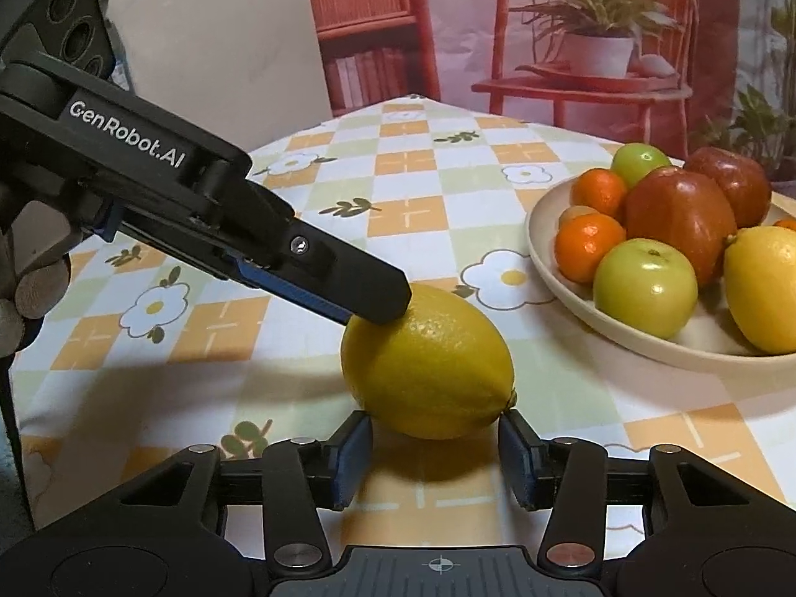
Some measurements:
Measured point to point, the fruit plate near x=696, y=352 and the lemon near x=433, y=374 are 10.6 cm apart.
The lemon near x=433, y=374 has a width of 4.7 cm.
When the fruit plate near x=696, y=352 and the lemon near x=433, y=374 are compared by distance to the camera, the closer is the lemon.
